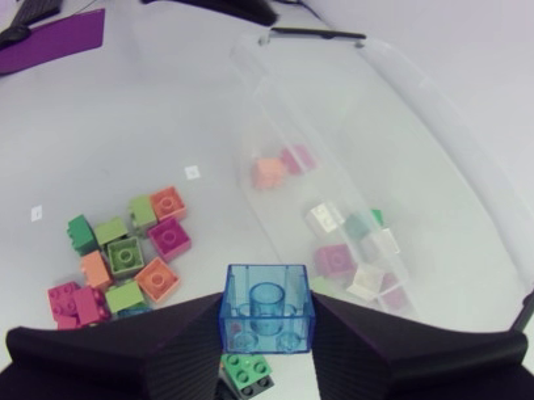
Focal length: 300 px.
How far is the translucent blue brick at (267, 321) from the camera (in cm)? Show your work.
Real span ≈ 3.1 cm
Edge pixels: (267, 265), (267, 353)
Span in pixels = 353 - 265 = 88 px
Distance from the camera = focal length · real span / span in pixels = 300 · 3.1 / 88 = 10.6 cm
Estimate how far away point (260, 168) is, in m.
0.261
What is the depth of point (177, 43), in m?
0.480
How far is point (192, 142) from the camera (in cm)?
36.3
